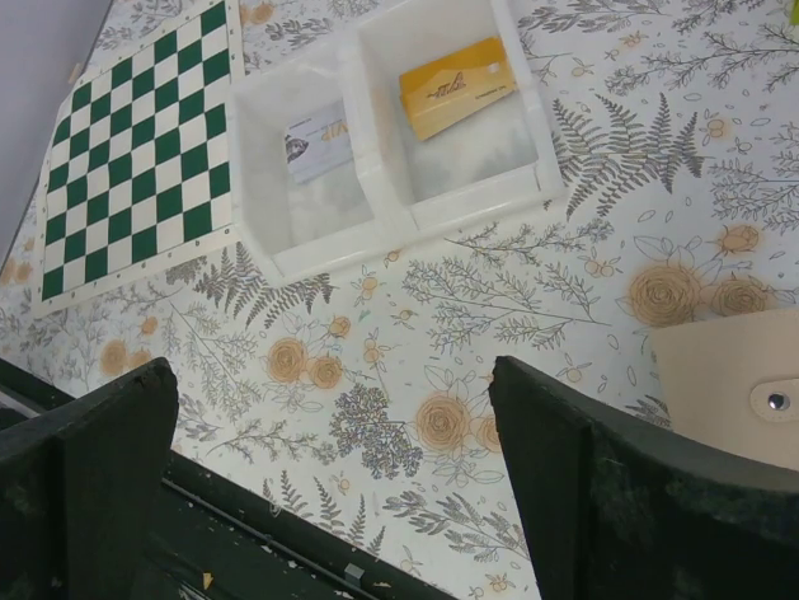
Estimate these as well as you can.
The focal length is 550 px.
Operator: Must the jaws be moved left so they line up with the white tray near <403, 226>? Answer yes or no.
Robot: no
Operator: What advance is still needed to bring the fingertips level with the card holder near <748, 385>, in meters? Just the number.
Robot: 0.083
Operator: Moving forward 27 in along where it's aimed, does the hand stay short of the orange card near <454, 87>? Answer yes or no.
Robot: no
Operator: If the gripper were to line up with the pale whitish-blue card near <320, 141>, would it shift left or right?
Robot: left
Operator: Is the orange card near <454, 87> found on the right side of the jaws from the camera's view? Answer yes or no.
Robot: yes
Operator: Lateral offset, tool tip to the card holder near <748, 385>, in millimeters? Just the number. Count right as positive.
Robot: 239
